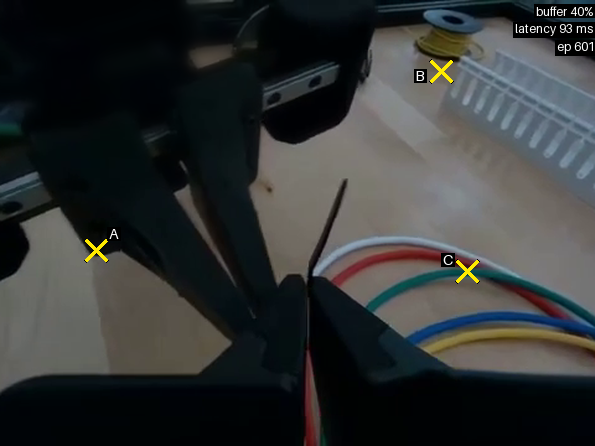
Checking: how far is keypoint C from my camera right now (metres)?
0.26 m

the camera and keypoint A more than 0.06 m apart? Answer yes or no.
yes

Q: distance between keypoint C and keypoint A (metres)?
0.21 m

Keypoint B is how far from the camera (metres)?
0.47 m

